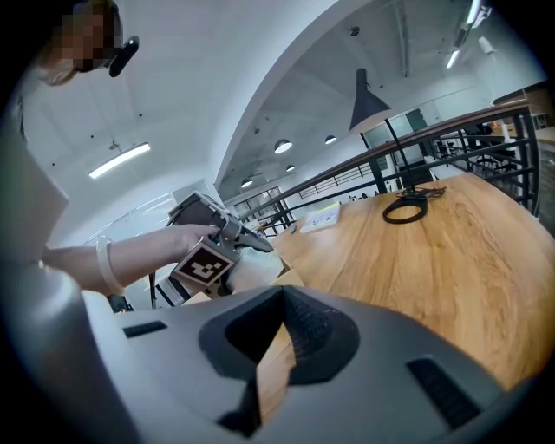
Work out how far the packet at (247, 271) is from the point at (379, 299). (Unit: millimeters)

221

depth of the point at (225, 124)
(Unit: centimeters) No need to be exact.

166

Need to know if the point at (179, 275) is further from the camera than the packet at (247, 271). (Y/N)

N

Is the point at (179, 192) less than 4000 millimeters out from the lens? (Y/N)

Y

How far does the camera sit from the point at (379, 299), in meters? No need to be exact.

0.16

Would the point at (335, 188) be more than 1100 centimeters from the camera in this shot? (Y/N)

N

